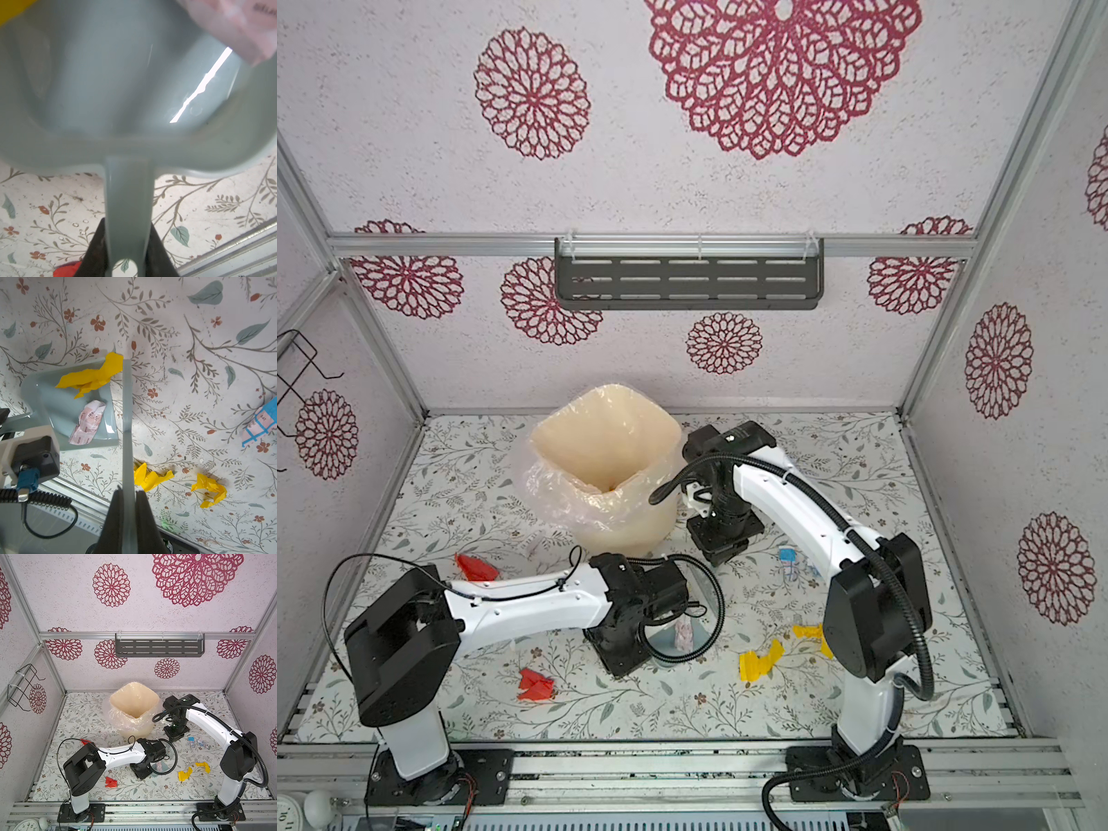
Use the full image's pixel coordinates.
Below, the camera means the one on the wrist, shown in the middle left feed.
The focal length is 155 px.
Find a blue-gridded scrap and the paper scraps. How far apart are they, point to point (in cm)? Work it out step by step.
Blue-gridded scrap: pixel (270, 418), depth ≈ 18.8 cm
Paper scraps: pixel (209, 487), depth ≈ 25.3 cm
Offset across the image ≈ 11.5 cm
Depth offset = 25.3 - 18.8 = 6.5 cm
Total distance = √(offset across the image² + depth offset²) = √(11.5² + 6.5²) = 13.2 cm
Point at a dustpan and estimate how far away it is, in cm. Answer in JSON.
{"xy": [54, 406], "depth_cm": 23.6}
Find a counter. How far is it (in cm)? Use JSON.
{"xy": [222, 356], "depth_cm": 18.2}
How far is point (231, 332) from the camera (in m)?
0.171
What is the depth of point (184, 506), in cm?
30.5
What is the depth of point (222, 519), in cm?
30.8
